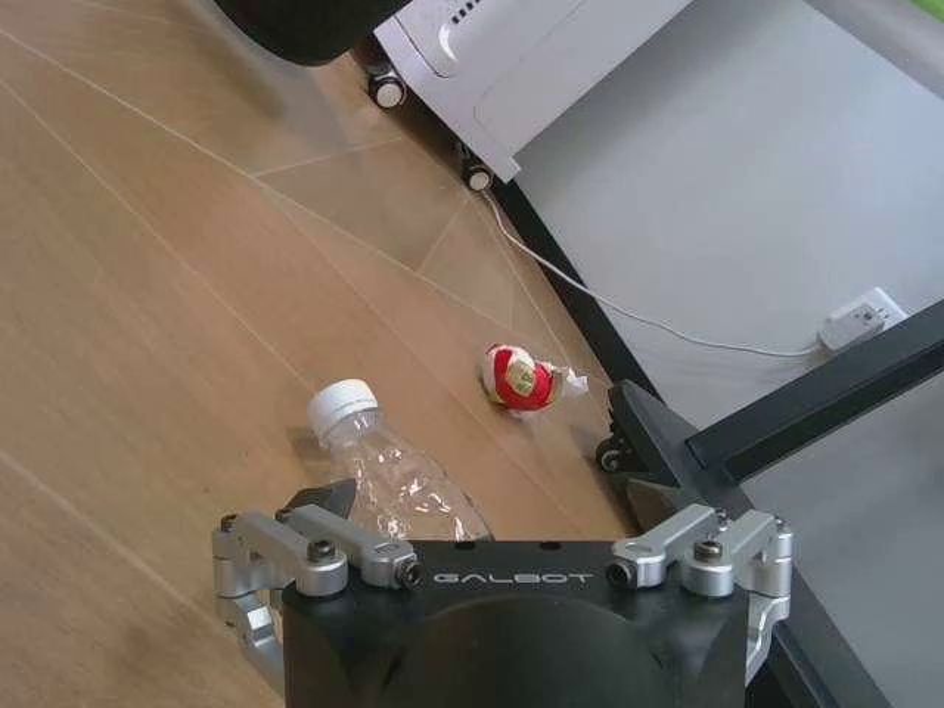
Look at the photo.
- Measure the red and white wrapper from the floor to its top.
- 62mm.
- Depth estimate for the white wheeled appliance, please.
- 900mm.
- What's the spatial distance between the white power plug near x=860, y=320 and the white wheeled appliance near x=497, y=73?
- 671mm.
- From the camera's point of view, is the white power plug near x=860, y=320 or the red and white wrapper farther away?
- The white power plug.
